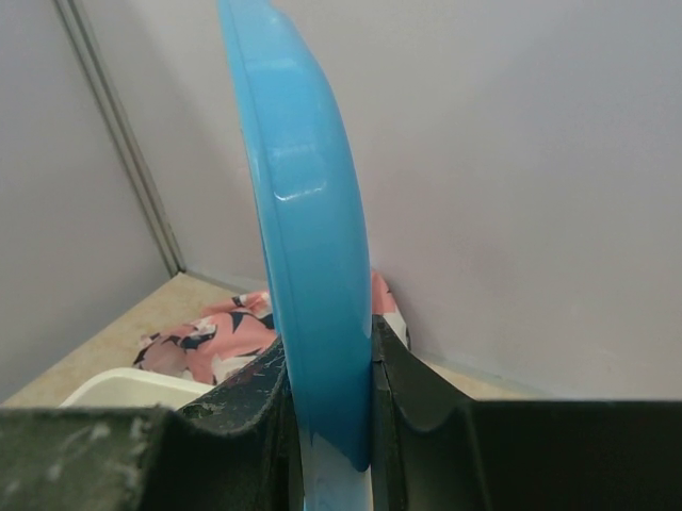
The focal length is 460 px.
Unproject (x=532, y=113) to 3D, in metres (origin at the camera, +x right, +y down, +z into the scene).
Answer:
(0.196, -0.146, 0.465)

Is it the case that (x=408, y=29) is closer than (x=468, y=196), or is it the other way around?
(x=408, y=29)

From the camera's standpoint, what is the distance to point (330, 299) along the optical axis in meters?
0.089

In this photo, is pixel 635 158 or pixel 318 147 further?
pixel 635 158

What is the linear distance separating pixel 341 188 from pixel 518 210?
489 mm

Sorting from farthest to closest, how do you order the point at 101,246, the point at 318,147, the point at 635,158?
the point at 101,246
the point at 635,158
the point at 318,147

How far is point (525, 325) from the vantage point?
0.609 metres

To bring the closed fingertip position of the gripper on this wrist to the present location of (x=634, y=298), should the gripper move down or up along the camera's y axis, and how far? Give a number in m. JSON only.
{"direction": "down", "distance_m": 0.027}

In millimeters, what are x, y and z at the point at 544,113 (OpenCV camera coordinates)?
(205, -144, 458)

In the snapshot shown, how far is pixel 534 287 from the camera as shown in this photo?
1.880 feet

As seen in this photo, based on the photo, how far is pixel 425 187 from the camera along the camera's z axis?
0.582 m

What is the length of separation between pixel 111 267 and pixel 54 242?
120 mm

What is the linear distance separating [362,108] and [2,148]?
56.0cm

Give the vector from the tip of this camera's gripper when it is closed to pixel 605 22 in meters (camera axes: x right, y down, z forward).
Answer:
(0.230, -0.225, 0.243)

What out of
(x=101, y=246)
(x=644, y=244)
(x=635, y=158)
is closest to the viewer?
(x=635, y=158)

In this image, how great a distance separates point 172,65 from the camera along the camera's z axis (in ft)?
2.328

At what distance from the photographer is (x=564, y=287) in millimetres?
549

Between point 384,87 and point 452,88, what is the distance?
8.5 cm

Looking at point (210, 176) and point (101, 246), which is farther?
point (101, 246)

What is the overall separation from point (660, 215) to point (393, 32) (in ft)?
1.101

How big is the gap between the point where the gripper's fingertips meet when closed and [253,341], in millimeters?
548

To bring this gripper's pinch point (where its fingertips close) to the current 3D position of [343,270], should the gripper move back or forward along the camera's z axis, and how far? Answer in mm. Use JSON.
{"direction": "back", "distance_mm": 60}

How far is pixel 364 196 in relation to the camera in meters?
0.643

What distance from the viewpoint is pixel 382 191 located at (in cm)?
62.2

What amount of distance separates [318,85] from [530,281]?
1.775 ft

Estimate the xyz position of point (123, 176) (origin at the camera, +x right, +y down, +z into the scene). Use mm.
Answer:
(-412, -150, 883)

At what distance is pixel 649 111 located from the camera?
0.407 meters
